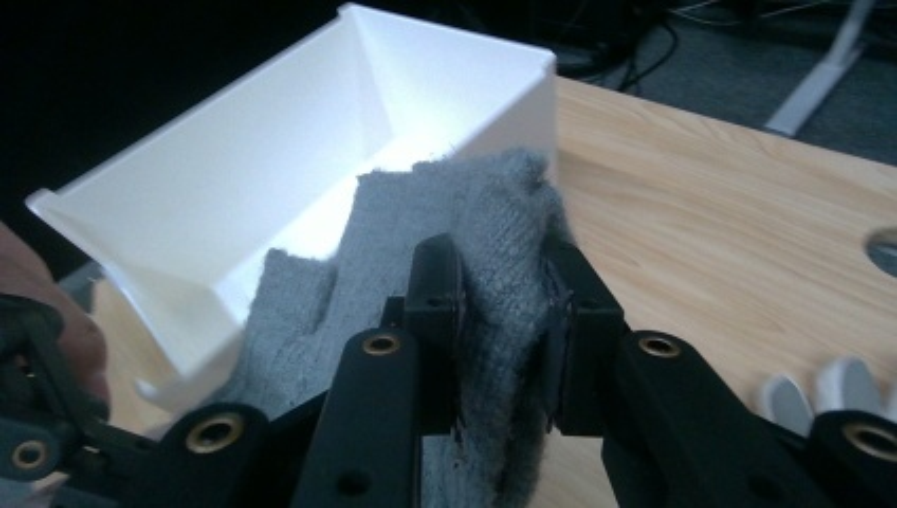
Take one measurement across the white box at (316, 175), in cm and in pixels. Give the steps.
Real size: about 31.7 cm
Endpoints: (126, 291), (530, 47)
Size in pixels = sqrt((530 - 126)^2 + (291 - 47)^2) = 472 px
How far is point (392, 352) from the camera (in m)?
0.066
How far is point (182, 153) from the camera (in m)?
0.347
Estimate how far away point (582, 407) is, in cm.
7.3
